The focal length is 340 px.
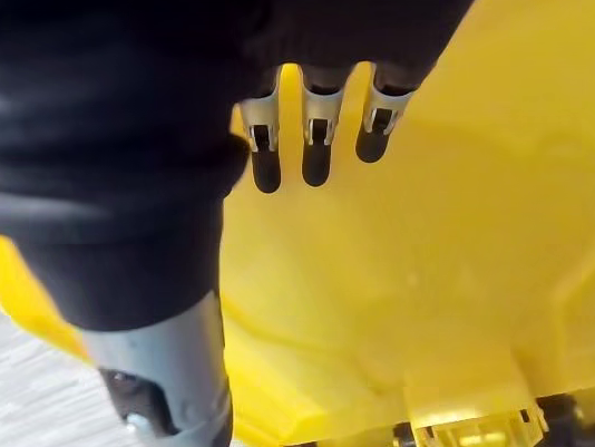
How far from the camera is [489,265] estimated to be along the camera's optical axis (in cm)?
23.4

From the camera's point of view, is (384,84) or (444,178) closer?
(384,84)

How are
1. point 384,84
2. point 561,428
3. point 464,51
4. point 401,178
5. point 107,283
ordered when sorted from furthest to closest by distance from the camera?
point 561,428
point 401,178
point 464,51
point 384,84
point 107,283

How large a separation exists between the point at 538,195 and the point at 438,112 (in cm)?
9.8

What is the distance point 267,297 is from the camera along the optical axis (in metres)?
0.236

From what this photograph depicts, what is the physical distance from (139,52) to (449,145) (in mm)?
179

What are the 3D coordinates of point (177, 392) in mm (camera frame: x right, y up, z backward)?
(-24, -33, -65)

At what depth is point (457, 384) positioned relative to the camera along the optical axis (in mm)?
265

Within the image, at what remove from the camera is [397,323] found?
25.6 centimetres

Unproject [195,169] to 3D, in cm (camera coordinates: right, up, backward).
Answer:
(-1.5, 0.8, -5.1)

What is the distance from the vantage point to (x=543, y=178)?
21.0 cm

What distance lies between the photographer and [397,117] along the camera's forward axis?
0.128 meters

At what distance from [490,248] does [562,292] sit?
72 mm

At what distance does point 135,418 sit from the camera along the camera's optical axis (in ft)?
0.217

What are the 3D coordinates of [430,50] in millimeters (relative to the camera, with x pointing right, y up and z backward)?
(30, 38, -78)

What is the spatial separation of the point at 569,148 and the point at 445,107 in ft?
0.295

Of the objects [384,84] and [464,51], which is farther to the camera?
[464,51]

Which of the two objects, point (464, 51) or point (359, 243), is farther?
point (359, 243)

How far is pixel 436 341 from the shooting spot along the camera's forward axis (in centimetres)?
26.3

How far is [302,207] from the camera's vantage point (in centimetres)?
19.0

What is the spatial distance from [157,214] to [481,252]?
0.232 m

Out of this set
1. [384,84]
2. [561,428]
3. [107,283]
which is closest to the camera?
[107,283]
